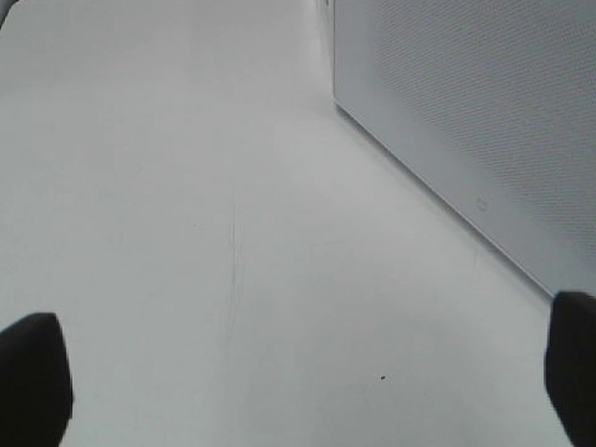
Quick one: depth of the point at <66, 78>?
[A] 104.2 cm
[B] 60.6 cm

B

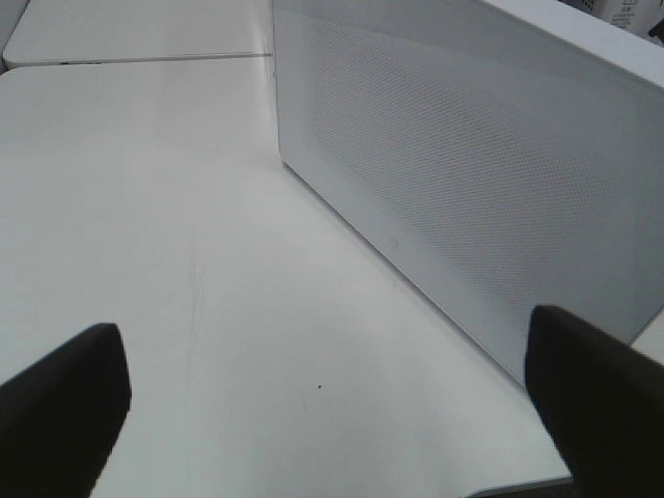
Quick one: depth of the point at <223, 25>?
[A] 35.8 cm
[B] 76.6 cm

B

